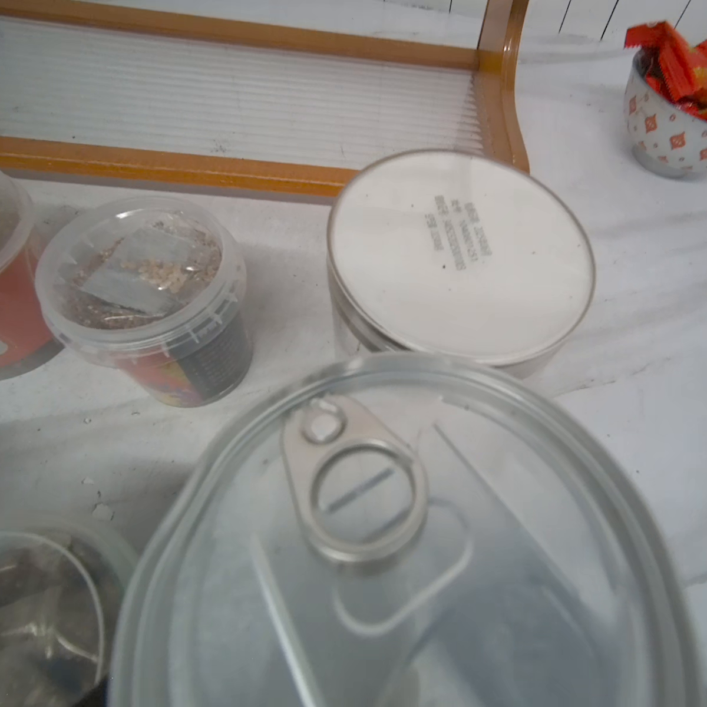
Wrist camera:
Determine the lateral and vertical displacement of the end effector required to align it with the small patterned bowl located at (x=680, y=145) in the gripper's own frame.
Shift 0.201 m right and 0.086 m up.
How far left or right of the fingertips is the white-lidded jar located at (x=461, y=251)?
Maybe 0.016 m right.
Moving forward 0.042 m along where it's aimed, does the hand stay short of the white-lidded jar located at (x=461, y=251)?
Yes
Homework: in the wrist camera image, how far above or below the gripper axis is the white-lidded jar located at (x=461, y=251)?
Nudge it 0.059 m up.
